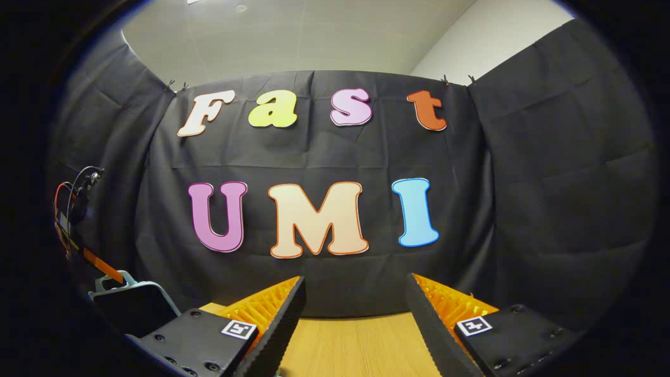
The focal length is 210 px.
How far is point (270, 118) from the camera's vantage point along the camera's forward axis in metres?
0.852

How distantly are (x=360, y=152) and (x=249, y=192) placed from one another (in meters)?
0.478

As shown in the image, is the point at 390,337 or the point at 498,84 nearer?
the point at 390,337

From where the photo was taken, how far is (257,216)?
0.719 m

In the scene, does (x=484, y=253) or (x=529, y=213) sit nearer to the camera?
(x=529, y=213)

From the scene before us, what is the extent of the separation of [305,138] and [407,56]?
2.194m

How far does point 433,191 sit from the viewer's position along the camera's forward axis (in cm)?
79.1

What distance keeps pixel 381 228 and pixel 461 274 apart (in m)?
0.467

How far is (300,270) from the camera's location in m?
0.683

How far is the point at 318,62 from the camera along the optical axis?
2.050 metres

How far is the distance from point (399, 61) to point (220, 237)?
273.9 cm

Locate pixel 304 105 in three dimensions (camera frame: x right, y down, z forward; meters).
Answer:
(-0.149, -0.440, 0.881)

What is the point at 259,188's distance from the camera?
0.747 m

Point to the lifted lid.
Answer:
[132, 304]

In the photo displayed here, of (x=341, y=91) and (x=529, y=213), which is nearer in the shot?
(x=529, y=213)

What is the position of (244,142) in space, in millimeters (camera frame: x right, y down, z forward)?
(-397, -219, 804)

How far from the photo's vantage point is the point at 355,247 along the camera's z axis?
0.710 m

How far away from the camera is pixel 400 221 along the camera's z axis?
747mm
